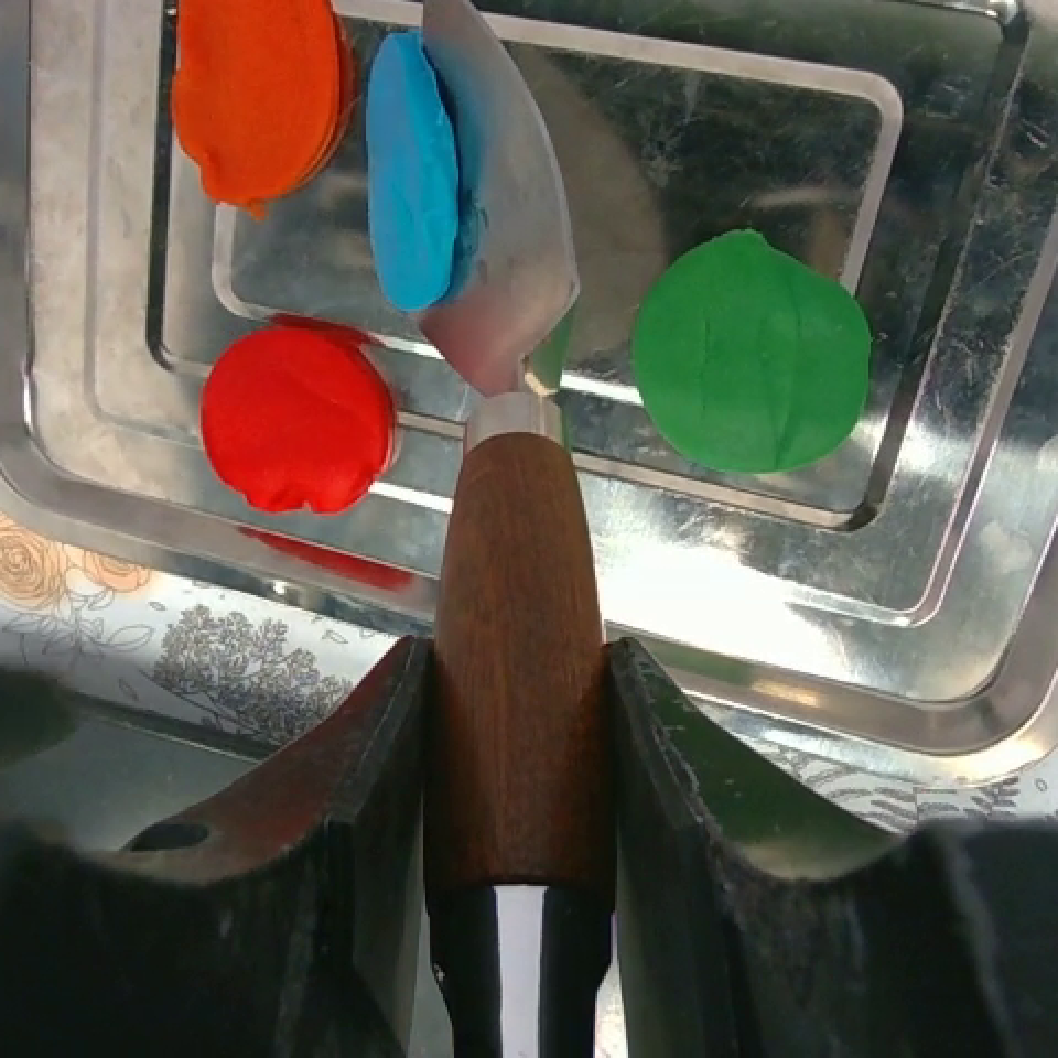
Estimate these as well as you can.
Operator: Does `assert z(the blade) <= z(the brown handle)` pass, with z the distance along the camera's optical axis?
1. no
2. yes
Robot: 1. no
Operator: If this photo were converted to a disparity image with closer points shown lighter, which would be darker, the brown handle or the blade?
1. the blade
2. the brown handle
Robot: 1. the blade
